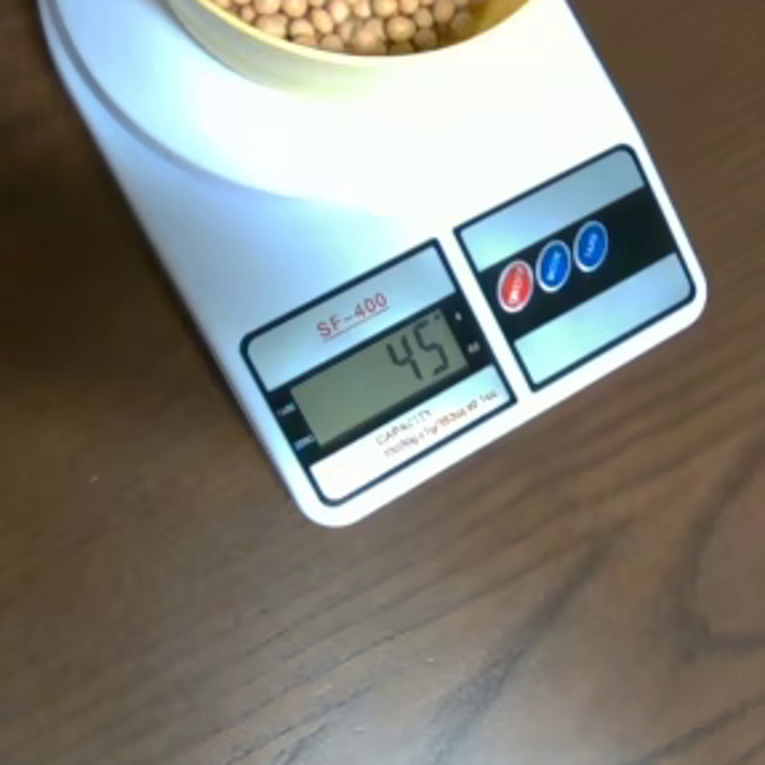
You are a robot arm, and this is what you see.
Question: open gripper how much for the display (cm)? Reply in plain English.
Answer: To grasp the display, the gripper must open about 1.9 centimetres.

Question: How much length does the display have (cm)? Reply in plain English.
Answer: Taking its longest dimension, the display measures about 5.0 centimetres.

Question: So how far away from us is the scale in this picture (cm)? Reply in plain English.
Answer: The depth of the scale is 25.5 centimetres.

